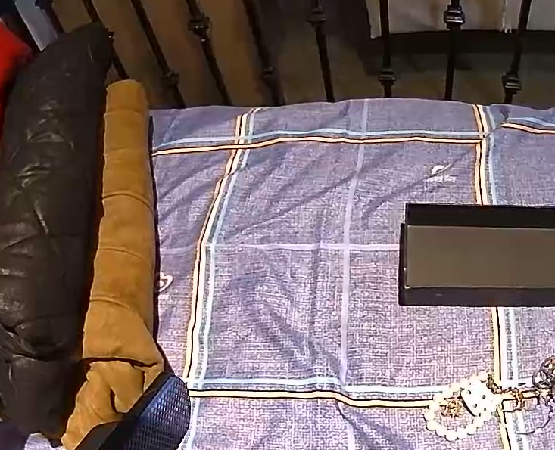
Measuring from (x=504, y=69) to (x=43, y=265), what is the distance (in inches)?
54.94

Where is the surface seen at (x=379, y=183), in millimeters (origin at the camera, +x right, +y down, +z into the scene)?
(117, -48, 524)

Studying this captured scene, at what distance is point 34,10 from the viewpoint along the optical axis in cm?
87.7

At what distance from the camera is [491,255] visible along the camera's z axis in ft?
1.477

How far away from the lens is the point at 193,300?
0.494 metres

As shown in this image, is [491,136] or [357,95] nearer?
[491,136]

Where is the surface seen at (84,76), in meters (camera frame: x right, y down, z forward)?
(-0.244, -0.178, 0.518)

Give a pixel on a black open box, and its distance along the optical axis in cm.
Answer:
[500,256], 44.7 cm

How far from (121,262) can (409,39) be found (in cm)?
128.1

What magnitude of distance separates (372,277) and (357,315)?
0.046m

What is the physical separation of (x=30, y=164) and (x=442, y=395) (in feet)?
1.453

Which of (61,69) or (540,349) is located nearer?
(540,349)

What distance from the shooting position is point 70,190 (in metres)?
0.416

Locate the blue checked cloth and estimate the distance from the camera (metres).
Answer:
[300, 320], 0.457 metres

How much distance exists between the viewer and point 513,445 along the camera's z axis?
0.338 m

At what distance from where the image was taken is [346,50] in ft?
4.782

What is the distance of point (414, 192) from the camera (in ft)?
1.663

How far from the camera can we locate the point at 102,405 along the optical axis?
1.293ft

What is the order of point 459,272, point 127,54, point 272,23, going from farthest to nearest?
point 272,23 → point 127,54 → point 459,272
